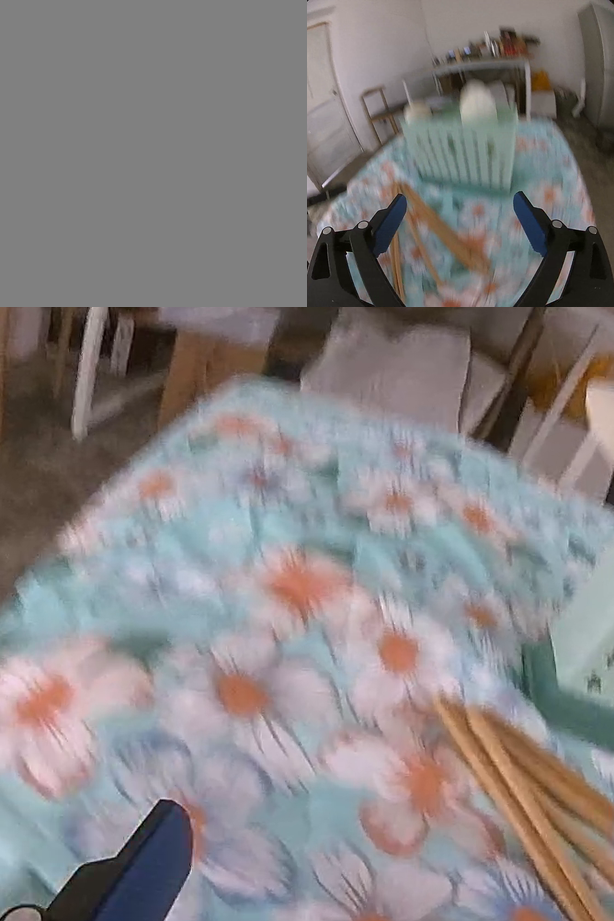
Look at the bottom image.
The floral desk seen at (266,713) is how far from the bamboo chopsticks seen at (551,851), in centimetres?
My estimate is 11.8 cm.
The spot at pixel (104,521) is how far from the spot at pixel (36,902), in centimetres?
My estimate is 19.8 cm.
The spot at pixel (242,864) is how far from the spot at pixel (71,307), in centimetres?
My estimate is 155.2 cm.
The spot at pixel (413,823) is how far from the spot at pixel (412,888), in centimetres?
My estimate is 2.5 cm.
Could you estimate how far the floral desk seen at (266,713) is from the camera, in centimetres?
It's about 19.4 cm away.
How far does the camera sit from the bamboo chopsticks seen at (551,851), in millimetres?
It's 183 mm away.
